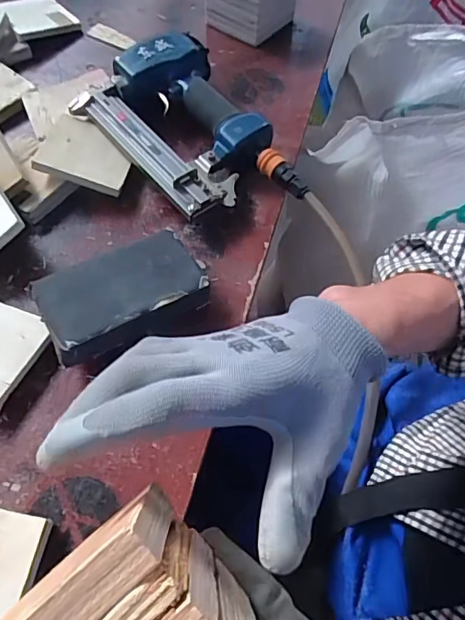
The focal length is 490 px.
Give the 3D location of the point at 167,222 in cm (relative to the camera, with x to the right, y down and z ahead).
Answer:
(-6.7, -9.0, 50.2)

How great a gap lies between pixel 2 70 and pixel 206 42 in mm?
275

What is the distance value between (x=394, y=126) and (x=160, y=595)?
439 millimetres

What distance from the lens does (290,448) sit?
233 mm

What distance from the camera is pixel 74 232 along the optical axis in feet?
1.621

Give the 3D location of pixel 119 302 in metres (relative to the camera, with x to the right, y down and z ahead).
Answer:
(-0.094, -0.006, 0.403)

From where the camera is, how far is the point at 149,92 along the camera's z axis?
21.39 inches

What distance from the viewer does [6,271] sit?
0.462m

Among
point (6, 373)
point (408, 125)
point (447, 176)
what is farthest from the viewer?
point (447, 176)

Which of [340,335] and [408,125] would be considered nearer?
[340,335]

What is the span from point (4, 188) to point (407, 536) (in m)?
0.482

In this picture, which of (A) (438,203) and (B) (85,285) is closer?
(B) (85,285)

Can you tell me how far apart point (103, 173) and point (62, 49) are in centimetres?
25.9

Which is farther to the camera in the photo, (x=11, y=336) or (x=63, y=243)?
(x=63, y=243)

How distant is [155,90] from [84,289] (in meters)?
0.270

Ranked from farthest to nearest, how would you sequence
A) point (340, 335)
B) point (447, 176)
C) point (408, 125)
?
point (447, 176) > point (408, 125) > point (340, 335)

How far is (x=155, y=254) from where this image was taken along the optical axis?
0.431 m

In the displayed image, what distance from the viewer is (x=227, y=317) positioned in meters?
0.444

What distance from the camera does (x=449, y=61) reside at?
65.4 centimetres

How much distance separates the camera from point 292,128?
0.584m

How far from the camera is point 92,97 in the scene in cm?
52.3

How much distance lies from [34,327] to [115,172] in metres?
0.185

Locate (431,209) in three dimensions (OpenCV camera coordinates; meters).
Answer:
(0.230, -0.116, 0.562)
